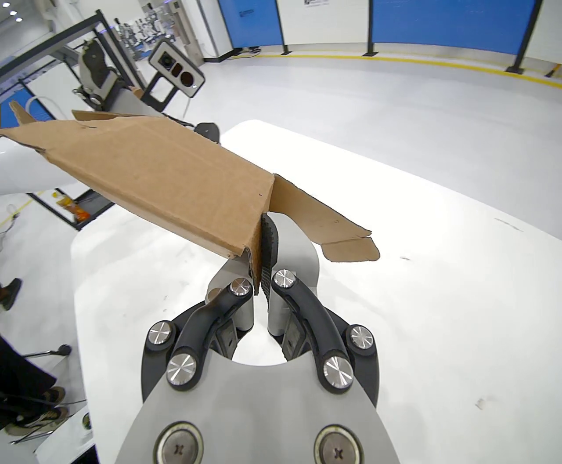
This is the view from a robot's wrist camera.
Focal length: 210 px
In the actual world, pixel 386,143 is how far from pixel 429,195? It's about 135.8 cm.
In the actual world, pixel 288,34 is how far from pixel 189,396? It's about 401.4 cm.
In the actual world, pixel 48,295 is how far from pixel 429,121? It's about 294.5 cm.
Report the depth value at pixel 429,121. Roughly 146.7 cm.
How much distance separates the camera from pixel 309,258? Close to 9.5 cm.
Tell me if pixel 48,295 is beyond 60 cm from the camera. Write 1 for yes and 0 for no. 1
